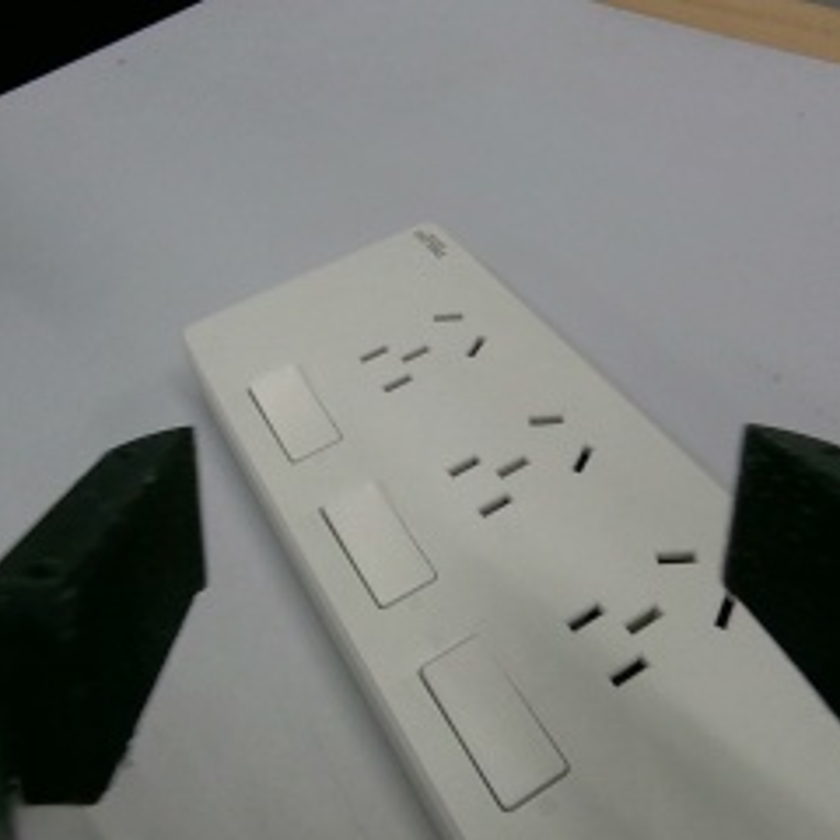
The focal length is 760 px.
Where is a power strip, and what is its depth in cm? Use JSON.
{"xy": [498, 516], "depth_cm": 16.3}
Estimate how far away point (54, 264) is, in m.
0.28
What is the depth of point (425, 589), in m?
0.15
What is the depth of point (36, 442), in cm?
22.5
